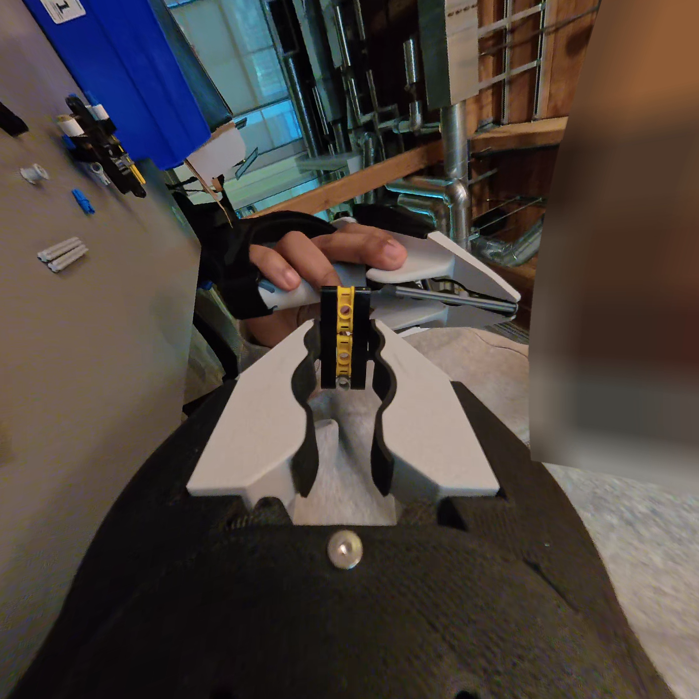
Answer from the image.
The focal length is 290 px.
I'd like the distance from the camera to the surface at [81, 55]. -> About 0.294 m from the camera.
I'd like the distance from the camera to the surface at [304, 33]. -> About 4.040 m from the camera.
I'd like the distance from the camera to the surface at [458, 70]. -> About 2.168 m from the camera.
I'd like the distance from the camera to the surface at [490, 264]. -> About 3.069 m from the camera.
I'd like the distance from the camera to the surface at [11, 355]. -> About 0.098 m from the camera.
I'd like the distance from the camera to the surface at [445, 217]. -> About 2.742 m from the camera.
